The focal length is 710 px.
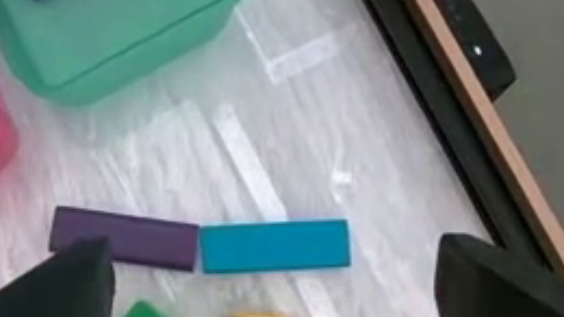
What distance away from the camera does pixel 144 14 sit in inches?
15.65

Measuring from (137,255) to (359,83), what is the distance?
0.156m

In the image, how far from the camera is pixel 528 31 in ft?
4.329

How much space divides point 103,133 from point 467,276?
31.1 cm

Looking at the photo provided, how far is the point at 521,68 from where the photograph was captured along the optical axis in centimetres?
130.5

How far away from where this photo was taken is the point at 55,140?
37.7 cm

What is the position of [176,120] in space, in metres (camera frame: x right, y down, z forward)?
(-0.059, -0.021, 0.388)

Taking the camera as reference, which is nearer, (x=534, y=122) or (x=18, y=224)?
(x=18, y=224)

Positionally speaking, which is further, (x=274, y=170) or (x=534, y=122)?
(x=534, y=122)

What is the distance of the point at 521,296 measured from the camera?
0.285 ft

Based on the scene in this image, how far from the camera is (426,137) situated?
0.402 meters

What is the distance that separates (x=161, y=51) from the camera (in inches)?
14.52

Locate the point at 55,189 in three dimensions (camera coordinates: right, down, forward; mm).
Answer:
(-124, 17, 372)

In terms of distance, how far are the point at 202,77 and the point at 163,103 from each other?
0.027 metres

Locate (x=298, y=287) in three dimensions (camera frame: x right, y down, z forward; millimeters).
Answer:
(7, 68, 377)

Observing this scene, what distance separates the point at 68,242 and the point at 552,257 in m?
0.250

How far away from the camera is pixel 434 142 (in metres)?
0.402

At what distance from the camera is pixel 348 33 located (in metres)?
0.410

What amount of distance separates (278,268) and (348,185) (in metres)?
0.062

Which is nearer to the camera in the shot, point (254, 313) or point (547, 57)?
point (254, 313)

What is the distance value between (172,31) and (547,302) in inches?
11.37
